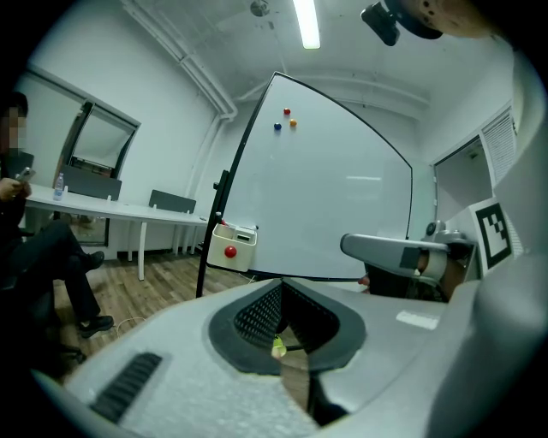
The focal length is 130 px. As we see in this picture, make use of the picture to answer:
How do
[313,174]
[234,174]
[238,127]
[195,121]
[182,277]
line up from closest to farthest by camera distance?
1. [234,174]
2. [313,174]
3. [182,277]
4. [195,121]
5. [238,127]

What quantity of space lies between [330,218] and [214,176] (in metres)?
2.322

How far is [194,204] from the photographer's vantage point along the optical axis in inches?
83.59

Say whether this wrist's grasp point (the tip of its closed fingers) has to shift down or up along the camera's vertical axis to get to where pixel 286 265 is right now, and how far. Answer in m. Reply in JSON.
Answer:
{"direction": "down", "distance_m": 0.130}

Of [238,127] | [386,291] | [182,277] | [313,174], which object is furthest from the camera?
[238,127]

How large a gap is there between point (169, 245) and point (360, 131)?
2840mm

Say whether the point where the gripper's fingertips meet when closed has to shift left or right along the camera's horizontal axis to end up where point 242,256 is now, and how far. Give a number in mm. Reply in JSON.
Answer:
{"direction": "left", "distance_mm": 95}

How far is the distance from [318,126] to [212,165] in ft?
7.499

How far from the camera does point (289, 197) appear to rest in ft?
1.507

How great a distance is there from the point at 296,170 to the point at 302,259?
1.122 feet

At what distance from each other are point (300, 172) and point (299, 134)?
161 mm

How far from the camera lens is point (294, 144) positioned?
0.456 metres

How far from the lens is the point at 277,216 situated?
0.452 metres

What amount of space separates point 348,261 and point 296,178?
17.80 inches

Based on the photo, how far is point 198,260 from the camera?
2.063 metres

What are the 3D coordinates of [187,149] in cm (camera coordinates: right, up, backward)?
(-147.2, 113.6, -176.0)

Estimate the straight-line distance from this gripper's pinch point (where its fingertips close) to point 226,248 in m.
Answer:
0.235

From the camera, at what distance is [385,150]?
59.7cm

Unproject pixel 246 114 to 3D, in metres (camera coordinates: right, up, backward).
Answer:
(-0.596, 2.107, -2.188)

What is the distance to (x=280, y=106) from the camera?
1.433 ft

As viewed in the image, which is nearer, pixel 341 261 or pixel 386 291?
pixel 386 291

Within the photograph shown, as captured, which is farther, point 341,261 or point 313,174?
point 341,261

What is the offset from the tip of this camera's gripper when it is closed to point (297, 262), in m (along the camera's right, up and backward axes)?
(0.077, -0.121, -0.369)

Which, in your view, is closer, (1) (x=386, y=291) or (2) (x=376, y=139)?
(1) (x=386, y=291)

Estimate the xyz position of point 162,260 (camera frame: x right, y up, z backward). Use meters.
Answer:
(-1.749, -0.672, -1.563)

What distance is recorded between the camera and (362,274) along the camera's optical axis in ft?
1.895

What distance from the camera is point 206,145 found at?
2045 mm
